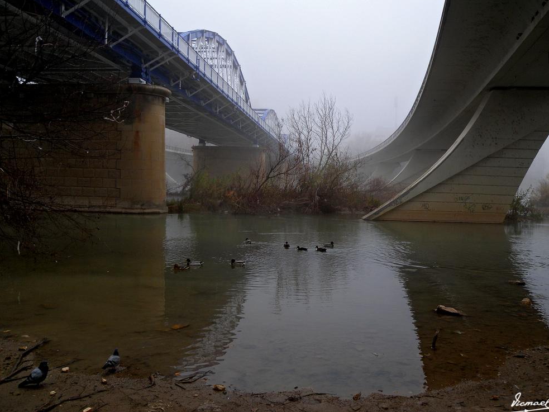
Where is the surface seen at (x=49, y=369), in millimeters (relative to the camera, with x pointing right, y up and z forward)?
(-1679, -1221, 3250)

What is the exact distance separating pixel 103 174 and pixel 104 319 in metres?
15.8

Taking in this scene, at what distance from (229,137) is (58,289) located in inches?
1824

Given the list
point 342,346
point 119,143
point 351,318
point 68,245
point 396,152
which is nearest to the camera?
point 342,346

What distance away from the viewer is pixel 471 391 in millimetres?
2997

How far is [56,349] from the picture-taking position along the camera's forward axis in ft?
12.0

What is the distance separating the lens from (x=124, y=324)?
4.31m

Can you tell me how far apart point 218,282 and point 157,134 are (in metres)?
15.0

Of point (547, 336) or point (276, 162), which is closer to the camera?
point (547, 336)

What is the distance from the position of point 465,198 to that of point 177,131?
109ft

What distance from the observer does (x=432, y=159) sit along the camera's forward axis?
47.4 meters

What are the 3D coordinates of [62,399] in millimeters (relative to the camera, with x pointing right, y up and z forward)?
(-1363, -1241, 2798)

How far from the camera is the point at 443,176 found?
59.7 ft

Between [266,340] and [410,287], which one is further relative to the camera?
[410,287]

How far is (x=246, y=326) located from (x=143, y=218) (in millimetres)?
12956

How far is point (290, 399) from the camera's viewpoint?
9.39 ft

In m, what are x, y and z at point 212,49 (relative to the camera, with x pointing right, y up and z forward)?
(-6.45, 16.26, 45.23)

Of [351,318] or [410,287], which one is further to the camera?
[410,287]

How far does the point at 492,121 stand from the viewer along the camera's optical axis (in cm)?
1781

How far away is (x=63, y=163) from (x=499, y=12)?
16307 millimetres

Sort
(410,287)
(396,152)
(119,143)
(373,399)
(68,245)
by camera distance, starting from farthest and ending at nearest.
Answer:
(396,152) > (119,143) > (68,245) > (410,287) > (373,399)

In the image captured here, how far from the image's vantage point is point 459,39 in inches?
597

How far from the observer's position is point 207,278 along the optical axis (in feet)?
21.0
